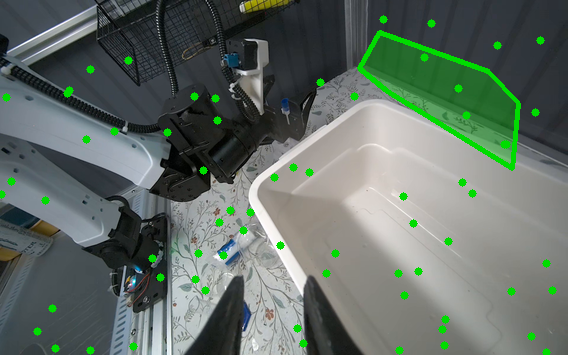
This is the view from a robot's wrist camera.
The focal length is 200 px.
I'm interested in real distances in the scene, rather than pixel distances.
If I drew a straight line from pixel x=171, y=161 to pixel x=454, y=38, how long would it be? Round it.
approximately 0.59m
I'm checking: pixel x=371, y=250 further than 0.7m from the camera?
no
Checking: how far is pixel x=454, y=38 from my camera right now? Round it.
approximately 0.42m
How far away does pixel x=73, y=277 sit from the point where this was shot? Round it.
approximately 0.51m
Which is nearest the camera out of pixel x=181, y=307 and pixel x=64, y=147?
pixel x=64, y=147
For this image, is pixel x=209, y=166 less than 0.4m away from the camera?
yes
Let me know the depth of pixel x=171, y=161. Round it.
approximately 0.28m
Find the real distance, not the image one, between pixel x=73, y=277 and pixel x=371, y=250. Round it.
approximately 0.71m
